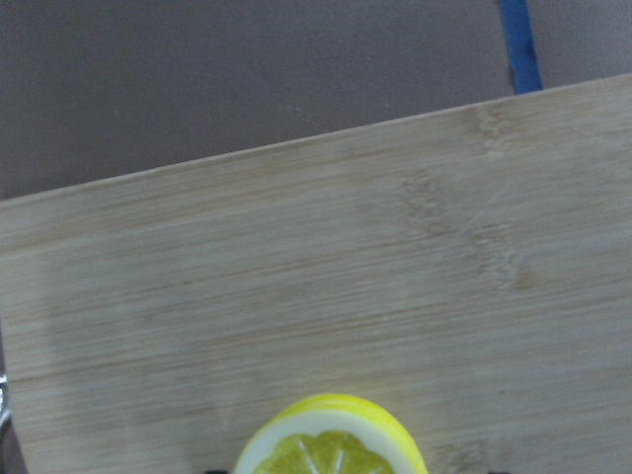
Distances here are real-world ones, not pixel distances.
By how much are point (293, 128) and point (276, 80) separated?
0.021 meters

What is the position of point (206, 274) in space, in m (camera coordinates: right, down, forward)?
(-0.040, 0.014, 0.166)

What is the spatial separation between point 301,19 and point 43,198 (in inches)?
4.79

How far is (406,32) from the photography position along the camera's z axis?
0.592 feet

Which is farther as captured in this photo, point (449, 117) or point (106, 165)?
point (106, 165)

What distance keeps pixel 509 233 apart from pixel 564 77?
2.69 inches

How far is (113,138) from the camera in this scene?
0.609 ft

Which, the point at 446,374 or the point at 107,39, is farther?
the point at 107,39

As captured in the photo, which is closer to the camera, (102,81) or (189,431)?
(189,431)

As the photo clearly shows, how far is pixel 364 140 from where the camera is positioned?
6.52 inches

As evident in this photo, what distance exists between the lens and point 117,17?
188 millimetres

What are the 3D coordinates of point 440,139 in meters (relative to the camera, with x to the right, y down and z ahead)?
(0.044, -0.034, 0.164)

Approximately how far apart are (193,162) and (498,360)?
0.427 feet

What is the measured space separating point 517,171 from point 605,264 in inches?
1.72

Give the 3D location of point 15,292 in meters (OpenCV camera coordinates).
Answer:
(-0.113, 0.021, 0.170)

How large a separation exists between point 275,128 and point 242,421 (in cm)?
11.1

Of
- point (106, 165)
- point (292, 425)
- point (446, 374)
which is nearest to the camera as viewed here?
point (292, 425)

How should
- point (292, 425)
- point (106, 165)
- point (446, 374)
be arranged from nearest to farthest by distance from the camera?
1. point (292, 425)
2. point (446, 374)
3. point (106, 165)

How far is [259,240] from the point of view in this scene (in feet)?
0.544

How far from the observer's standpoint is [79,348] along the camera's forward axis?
0.168m

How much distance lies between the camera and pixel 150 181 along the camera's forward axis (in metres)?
0.170

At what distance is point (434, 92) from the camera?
17.9 centimetres

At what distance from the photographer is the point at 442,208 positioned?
0.162 metres
